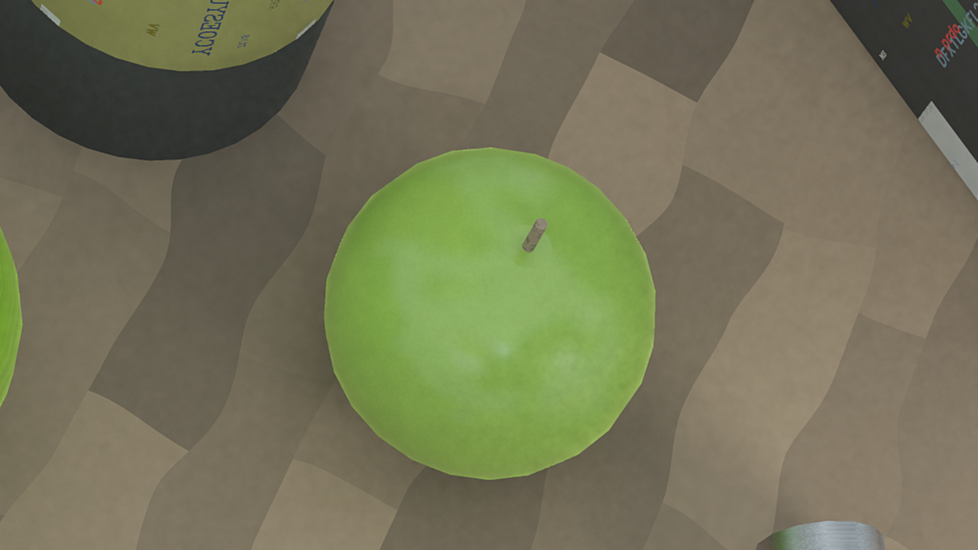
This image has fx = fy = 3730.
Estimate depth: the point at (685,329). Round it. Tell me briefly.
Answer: Somewhere near 32 inches.
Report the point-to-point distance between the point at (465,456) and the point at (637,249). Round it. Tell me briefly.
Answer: Around 2 inches.
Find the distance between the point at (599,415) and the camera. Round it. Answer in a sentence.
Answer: Its depth is about 29 inches.
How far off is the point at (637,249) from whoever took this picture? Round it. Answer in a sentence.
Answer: Its depth is about 29 inches.
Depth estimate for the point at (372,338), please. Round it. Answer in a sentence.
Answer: I'd say 29 inches.
